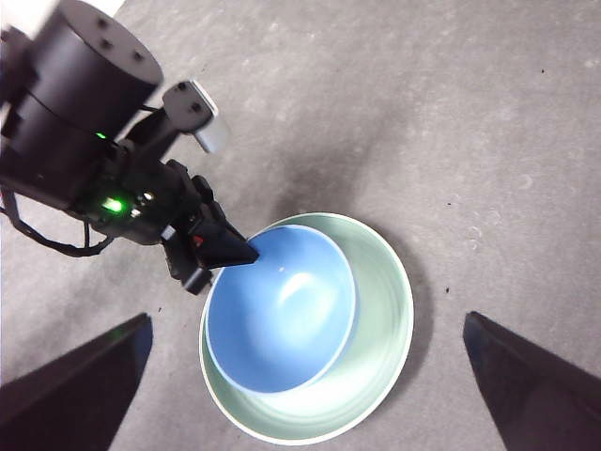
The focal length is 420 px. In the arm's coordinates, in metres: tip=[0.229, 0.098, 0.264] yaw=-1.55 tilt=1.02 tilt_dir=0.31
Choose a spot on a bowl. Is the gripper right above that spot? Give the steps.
Bowl: pixel (280, 310)
Going straight down, the gripper lands at: (449, 435)
Error right in the picture ≈ -0.129 m
Error up in the picture ≈ 0.107 m
Picture right, in the arm's axes = (cos(yaw), sin(yaw)) = (cos(-1.55), sin(-1.55)) = (0.021, -1.000)
Picture up, in the arm's axes = (-sin(yaw), cos(yaw)) = (1.000, 0.021)
Move = error right × picture right + error up × picture up = -0.129 × (0.021, -1.000) + 0.107 × (1.000, 0.021) = (0.104, 0.131) m
Target = tip + move = (0.229, 0.098) + (0.104, 0.131) = (0.333, 0.229) m
Distance to move = √(0.104² + 0.131²) = 0.167 m
Lined up (within 0.02 m)? 0.167 ≥ 0.02, so no
